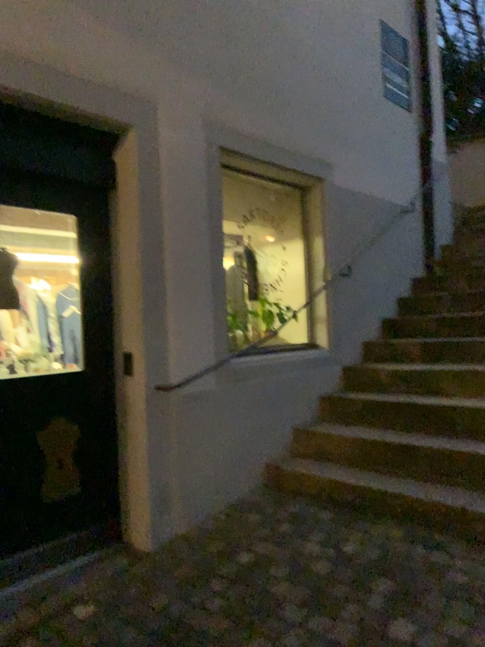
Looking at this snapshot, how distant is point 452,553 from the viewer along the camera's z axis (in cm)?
231

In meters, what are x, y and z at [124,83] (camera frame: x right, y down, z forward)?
(-0.58, -1.14, 2.64)

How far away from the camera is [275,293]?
4.05m

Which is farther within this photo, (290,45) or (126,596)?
(290,45)

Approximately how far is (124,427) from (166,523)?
0.53 metres

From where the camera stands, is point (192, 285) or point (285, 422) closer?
point (192, 285)

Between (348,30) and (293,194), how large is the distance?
1.41 m

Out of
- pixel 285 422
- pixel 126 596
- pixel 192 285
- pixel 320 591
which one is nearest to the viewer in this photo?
pixel 320 591

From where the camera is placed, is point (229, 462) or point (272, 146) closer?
point (229, 462)

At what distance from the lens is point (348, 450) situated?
3275 mm

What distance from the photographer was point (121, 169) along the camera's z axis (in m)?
2.74

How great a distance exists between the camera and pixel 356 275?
4199 millimetres

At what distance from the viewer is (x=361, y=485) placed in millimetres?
2854

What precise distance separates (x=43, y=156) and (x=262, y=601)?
215 cm

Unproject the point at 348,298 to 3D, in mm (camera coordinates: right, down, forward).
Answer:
(821, -139, 4117)

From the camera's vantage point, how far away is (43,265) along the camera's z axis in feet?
14.9

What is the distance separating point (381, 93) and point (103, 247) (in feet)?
10.3

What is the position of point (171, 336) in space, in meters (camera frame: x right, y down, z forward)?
(-0.36, 0.10, 2.78)

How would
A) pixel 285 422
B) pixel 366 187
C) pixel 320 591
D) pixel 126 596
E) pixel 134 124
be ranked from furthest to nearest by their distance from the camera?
pixel 366 187
pixel 285 422
pixel 134 124
pixel 126 596
pixel 320 591

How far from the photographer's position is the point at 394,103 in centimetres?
493

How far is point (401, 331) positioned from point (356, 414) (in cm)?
115

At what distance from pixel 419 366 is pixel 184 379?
1.91 m

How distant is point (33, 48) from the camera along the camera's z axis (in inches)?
90.3
